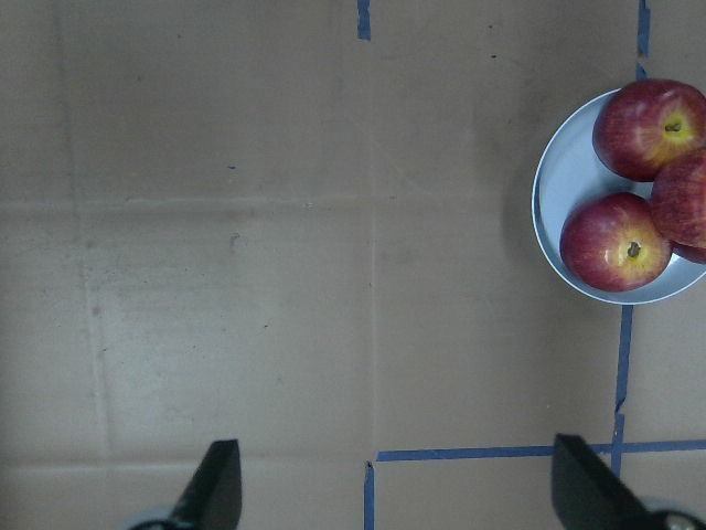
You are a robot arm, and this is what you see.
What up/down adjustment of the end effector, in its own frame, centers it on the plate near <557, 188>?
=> 9.6 centimeters up
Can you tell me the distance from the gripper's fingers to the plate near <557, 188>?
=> 34.8 centimeters
